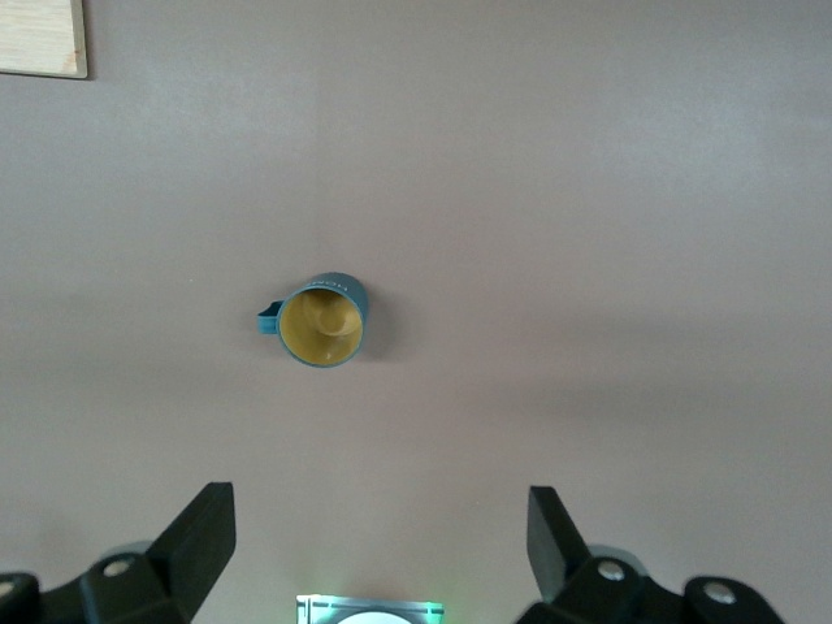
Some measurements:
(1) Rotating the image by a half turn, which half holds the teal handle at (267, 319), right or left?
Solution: right
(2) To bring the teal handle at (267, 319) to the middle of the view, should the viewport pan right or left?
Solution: left
